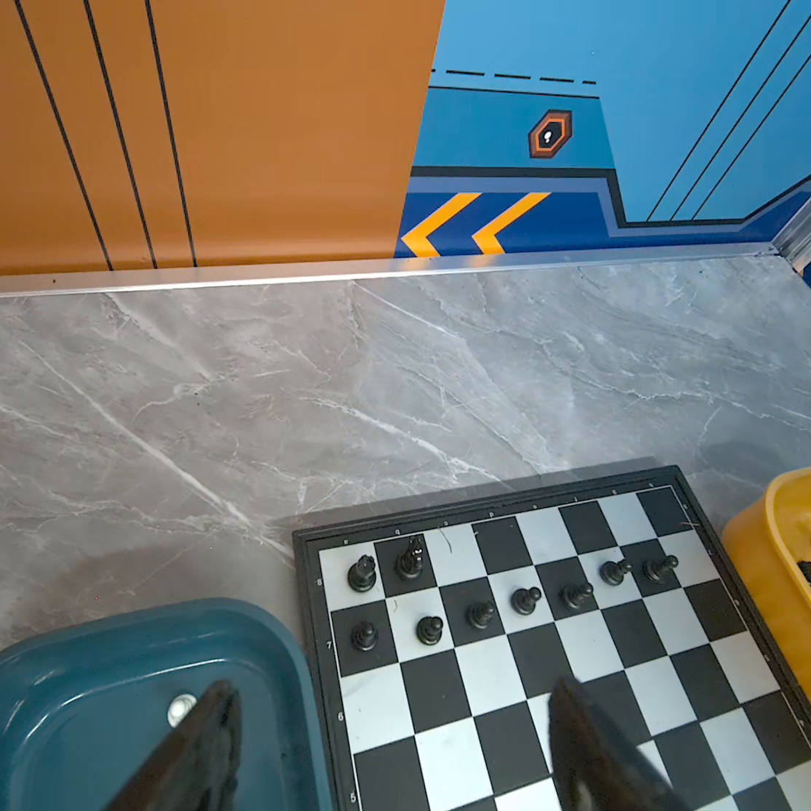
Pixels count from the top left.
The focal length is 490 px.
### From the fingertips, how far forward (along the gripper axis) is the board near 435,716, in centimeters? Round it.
12 centimeters

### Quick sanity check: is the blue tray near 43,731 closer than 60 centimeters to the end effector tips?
yes

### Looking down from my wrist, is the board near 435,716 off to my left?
no

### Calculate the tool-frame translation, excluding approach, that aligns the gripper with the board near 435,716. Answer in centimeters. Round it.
right: 2 centimeters and down: 18 centimeters

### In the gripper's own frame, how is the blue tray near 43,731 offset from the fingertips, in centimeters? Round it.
left: 18 centimeters, down: 16 centimeters and forward: 10 centimeters

